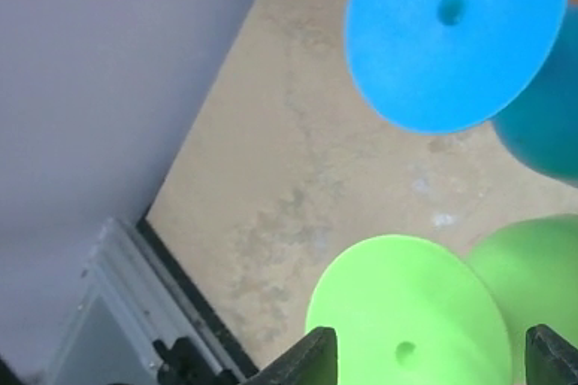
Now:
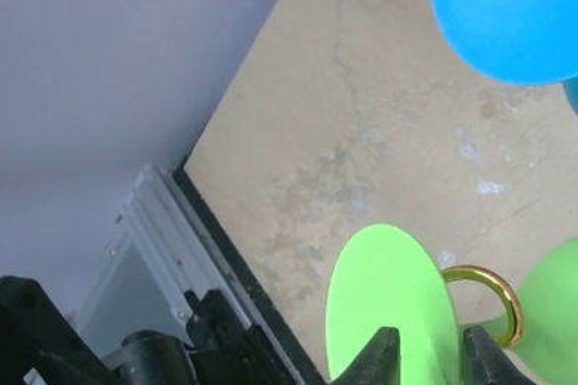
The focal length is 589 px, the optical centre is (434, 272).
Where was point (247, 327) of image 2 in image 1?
[217, 372]
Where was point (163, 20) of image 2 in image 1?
[117, 76]
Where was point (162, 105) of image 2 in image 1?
[120, 158]
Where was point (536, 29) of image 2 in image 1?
[442, 81]
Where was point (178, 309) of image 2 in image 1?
[148, 360]
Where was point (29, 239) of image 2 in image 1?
out of view
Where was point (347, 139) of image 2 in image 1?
[304, 181]
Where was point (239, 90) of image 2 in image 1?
[197, 139]
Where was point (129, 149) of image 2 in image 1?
[90, 204]
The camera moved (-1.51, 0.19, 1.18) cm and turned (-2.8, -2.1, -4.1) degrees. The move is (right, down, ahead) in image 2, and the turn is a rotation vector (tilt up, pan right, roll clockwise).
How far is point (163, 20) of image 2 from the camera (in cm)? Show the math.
In image 1: (117, 76)
Lens distortion: small
Corrected for the turn = (117, 76) rotated by (2.8, 2.1, 4.1) degrees = (154, 26)
Shift in x = 154 - 163 = -9 px, too small to triangulate
Depth ≈ 58.4 cm
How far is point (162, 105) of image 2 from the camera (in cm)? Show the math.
In image 1: (120, 158)
Lens distortion: small
Corrected for the turn = (120, 158) rotated by (2.8, 2.1, 4.1) degrees = (154, 109)
Shift in x = 154 - 162 = -8 px, too small to triangulate
Depth ≈ 65.4 cm
